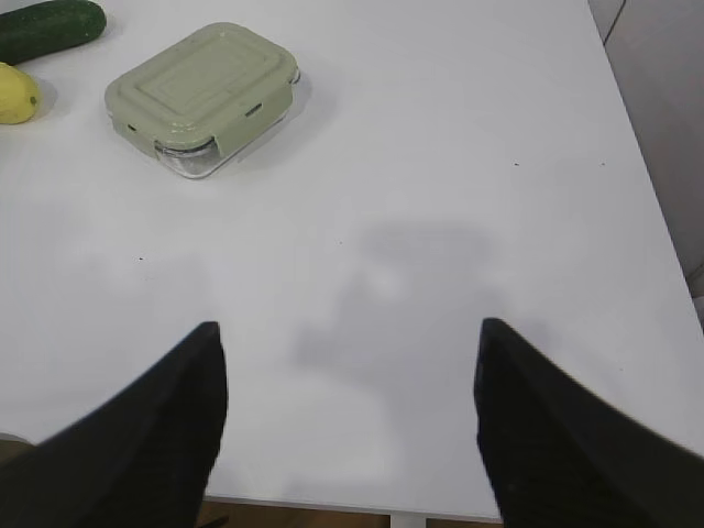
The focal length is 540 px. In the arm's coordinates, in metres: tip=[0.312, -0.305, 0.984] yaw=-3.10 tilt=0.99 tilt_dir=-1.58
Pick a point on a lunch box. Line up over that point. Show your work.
Lunch box: at (204, 98)
Where the gripper would land: (315, 498)
Gap right in the picture ≈ -0.091 m
Gap up in the picture ≈ 0.271 m
Picture right, in the arm's axes = (cos(yaw), sin(yaw)) = (cos(-3.10), sin(-3.10)) = (-0.999, -0.042)
Picture up, in the arm's axes = (-sin(yaw), cos(yaw)) = (0.042, -0.999)
Move = gap right · picture right + gap up · picture up = -0.091 · (-0.999, -0.042) + 0.271 · (0.042, -0.999) = (0.102, -0.267) m
New position = tip + move = (0.312, -0.305) + (0.102, -0.267) = (0.414, -0.572) m
Length of the move = √(0.102² + (-0.267)²) = 0.286 m
Lined up before the move (within 0.02 m)? 0.286 ≥ 0.02, so no
